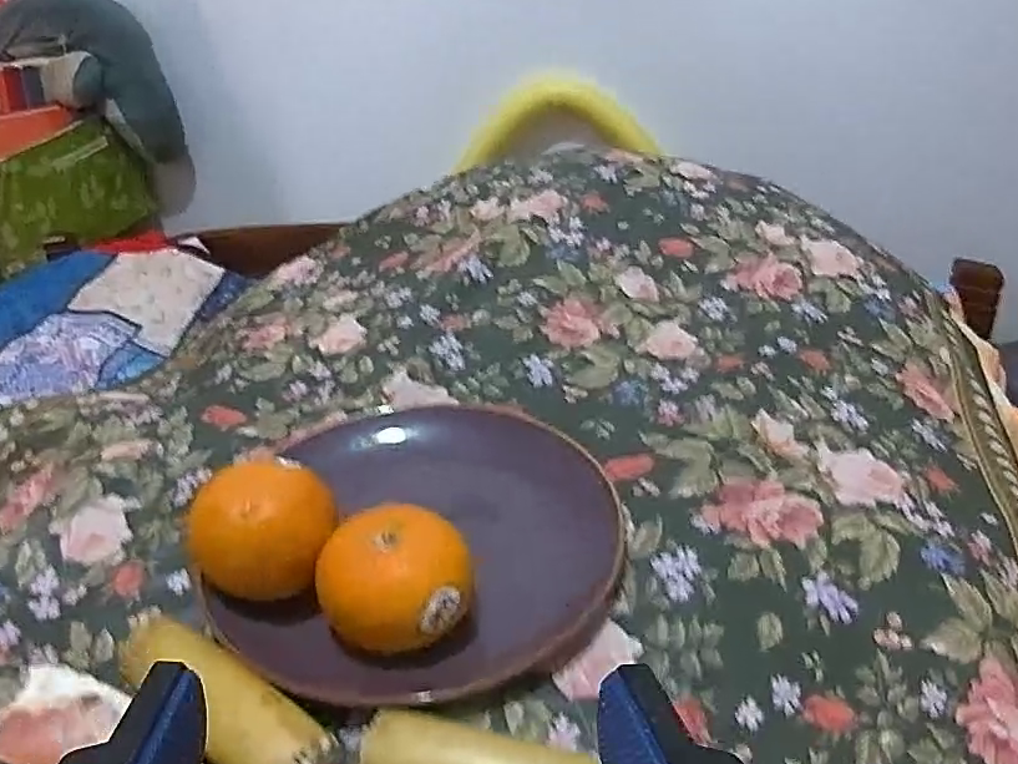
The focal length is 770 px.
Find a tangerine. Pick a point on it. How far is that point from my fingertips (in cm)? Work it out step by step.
Where the fingertips would meet: pixel (402, 706), depth ≈ 12.9 cm
Tangerine: pixel (263, 517), depth ≈ 31.4 cm
Forward = object depth - fingertip depth = 31.4 - 12.9 = 18.5 cm
Right of the fingertips ≈ -5.5 cm
Down from the fingertips ≈ -2.7 cm
Straight-line distance = sqrt(forward^2 + right^2 + down^2) = sqrt(18.5^2 + (-5.5)^2 + (-2.7)^2) = 19.5 cm
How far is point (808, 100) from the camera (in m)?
1.153
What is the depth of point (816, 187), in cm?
125.8
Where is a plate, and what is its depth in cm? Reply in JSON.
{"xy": [540, 517], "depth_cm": 35.8}
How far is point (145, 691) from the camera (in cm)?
10.5
